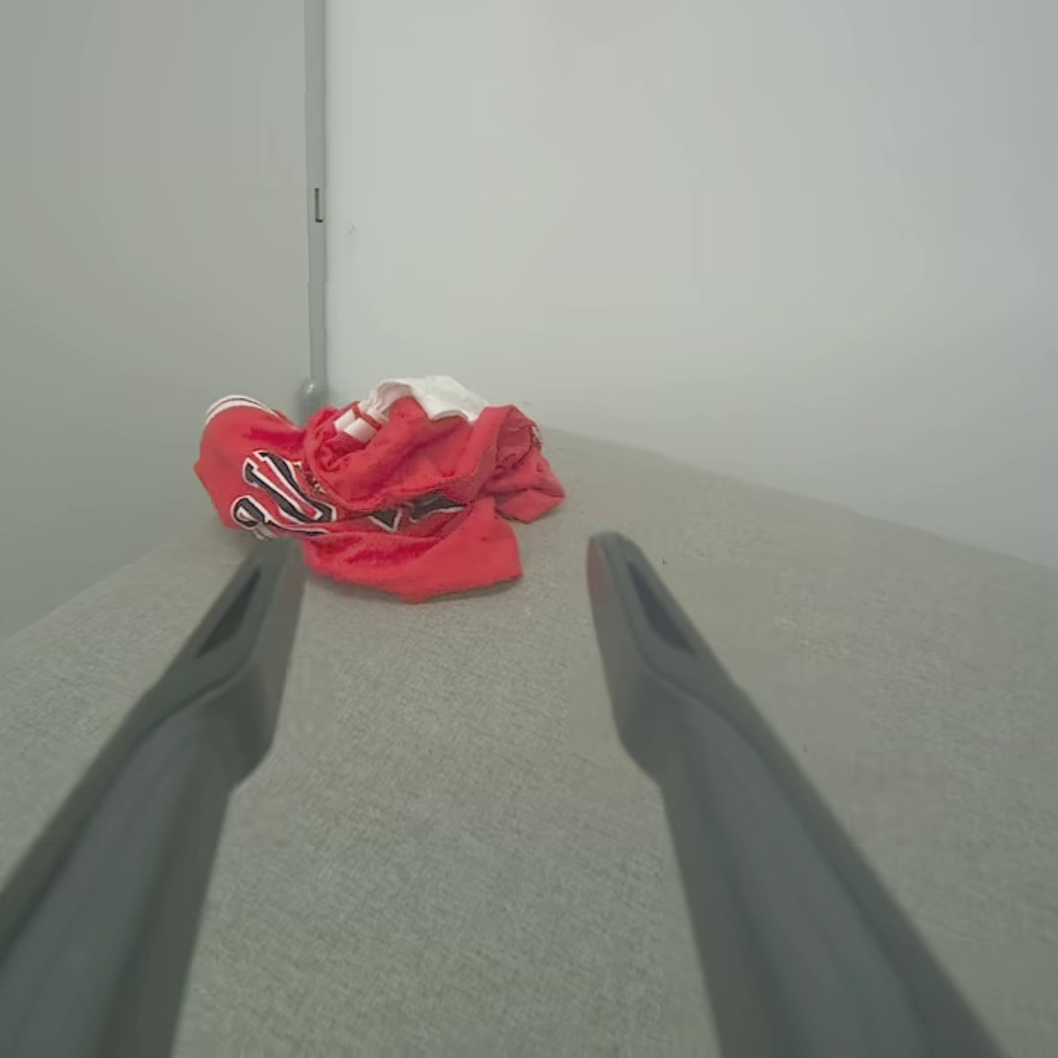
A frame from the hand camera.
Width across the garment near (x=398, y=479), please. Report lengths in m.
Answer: ~0.101 m
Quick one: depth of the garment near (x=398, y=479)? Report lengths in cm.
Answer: ~35.2 cm
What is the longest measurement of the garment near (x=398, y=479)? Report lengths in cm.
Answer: ~18.7 cm
